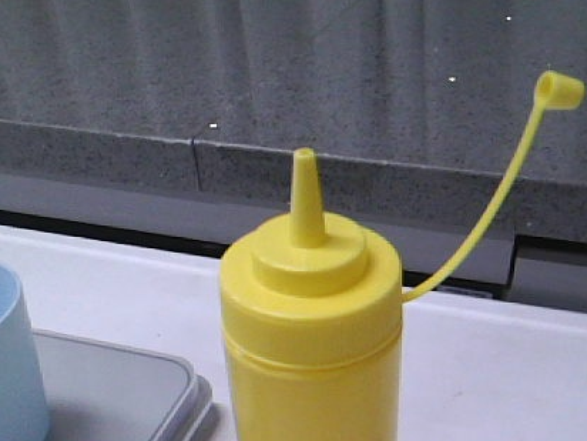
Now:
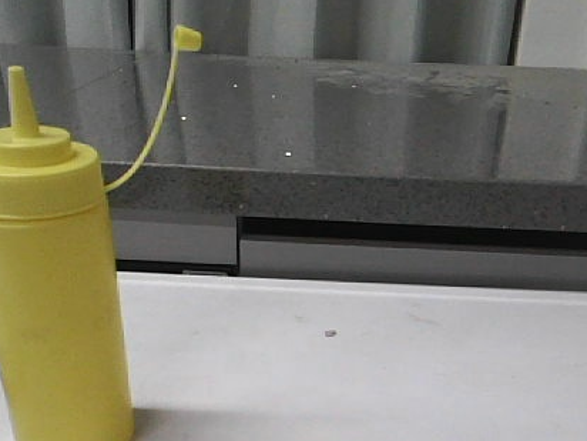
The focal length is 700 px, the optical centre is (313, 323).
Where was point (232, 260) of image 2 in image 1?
[502, 279]
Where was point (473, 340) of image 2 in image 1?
out of view
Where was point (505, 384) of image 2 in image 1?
out of view
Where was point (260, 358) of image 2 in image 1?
out of view
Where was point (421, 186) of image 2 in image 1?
out of view
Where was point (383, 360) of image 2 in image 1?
out of view
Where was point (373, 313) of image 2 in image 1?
out of view
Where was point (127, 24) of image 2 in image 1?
out of view
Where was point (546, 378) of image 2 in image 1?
out of view
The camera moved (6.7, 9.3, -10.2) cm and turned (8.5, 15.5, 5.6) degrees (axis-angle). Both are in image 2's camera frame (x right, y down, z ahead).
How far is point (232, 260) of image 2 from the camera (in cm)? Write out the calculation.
Same point in image 1: (502, 279)
Lens distortion: small
Corrected for the turn = (502, 279) rotated by (-8.5, -15.5, -5.6) degrees = (308, 375)
Parallax in y = 375 - 260 = 115 px
Pixels from centre = 375 - 323 = 52 px
Depth = (focal length * move down - pixels from centre * move ahead) / parallax = (700 * 9.3 - 52 * (-10.2)) / 115 = (6510 - (-530.4)) / 115 = 7040.4 / 115 = 61.2 cm
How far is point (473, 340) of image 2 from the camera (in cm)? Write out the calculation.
Same point in image 1: out of view, so can't triangulate
Estimated depth: about 52.0 cm
